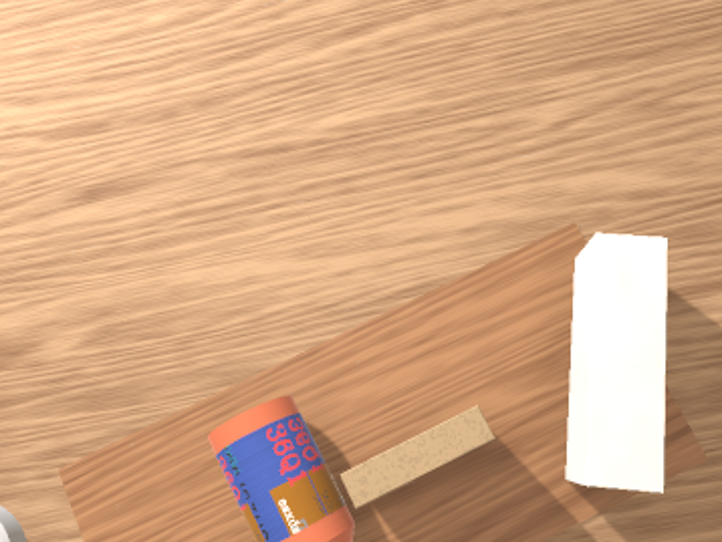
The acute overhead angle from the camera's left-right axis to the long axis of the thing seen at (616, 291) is 84 deg.
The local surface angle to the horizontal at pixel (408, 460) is 0 deg.
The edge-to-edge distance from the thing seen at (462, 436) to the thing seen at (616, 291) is 6.2cm.
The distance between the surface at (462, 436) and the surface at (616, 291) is 14.7cm.
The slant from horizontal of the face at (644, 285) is 0 deg.
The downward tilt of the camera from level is 74 deg.
